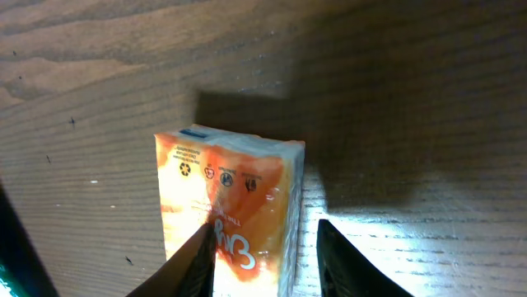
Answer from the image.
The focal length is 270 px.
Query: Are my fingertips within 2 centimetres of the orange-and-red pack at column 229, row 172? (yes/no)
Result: no
